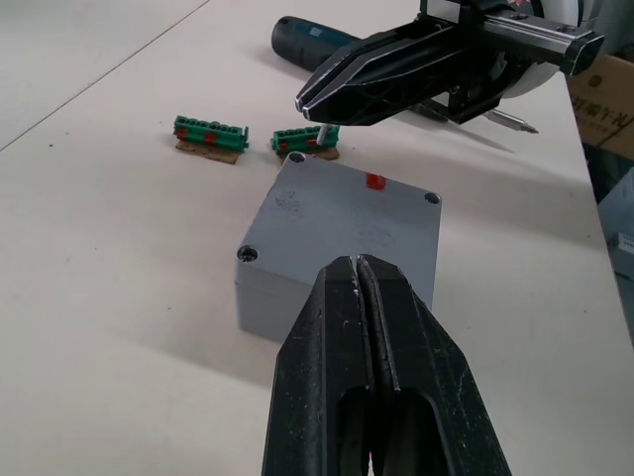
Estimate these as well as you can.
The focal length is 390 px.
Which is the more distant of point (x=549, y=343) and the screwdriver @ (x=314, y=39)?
screwdriver @ (x=314, y=39)
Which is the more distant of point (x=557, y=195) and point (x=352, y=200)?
point (x=557, y=195)
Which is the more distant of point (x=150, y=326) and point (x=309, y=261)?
point (x=150, y=326)
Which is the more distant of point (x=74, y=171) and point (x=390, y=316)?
point (x=74, y=171)
